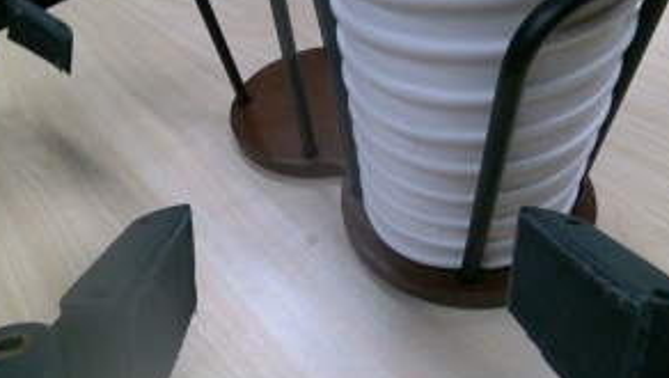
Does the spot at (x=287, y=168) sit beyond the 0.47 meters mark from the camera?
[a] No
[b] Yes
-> [a] No
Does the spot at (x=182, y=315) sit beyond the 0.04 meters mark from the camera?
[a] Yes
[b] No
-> [a] Yes
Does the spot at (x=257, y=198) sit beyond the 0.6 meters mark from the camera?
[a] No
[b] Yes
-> [a] No
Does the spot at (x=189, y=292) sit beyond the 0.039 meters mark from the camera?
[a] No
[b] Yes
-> [b] Yes
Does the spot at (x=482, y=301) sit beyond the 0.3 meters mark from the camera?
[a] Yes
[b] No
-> [b] No
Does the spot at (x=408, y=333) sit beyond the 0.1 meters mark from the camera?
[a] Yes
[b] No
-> [a] Yes
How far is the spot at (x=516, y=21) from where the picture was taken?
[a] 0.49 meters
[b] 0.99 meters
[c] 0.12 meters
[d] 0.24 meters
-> [c] 0.12 meters
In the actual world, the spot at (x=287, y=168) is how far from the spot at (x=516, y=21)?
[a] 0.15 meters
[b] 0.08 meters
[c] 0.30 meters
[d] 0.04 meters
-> [a] 0.15 meters
